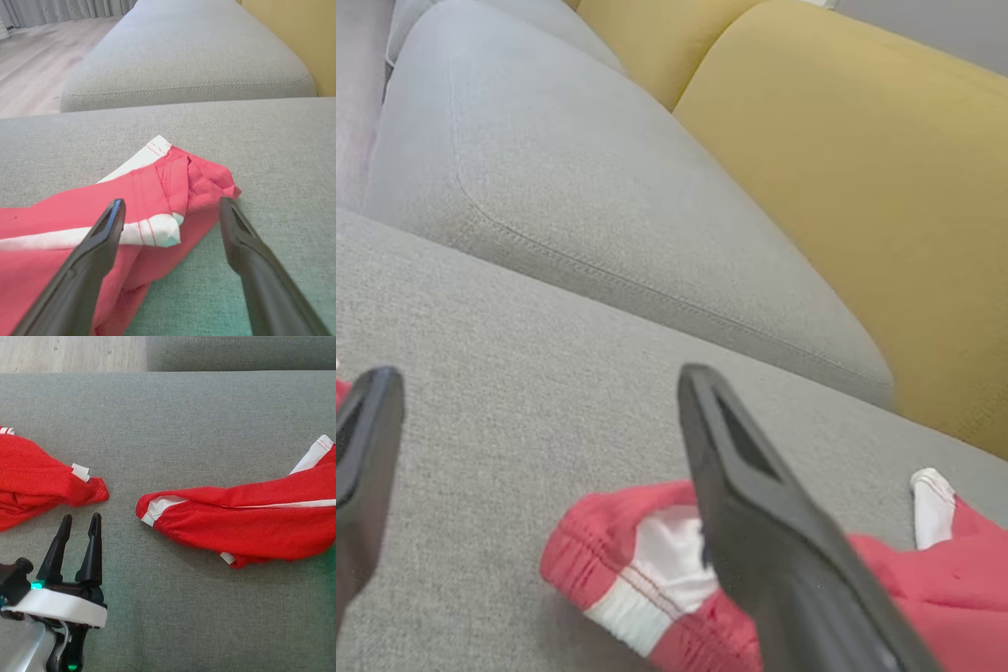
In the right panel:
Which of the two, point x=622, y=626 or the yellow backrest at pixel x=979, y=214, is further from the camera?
yellow backrest at pixel x=979, y=214
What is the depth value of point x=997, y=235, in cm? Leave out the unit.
85.4
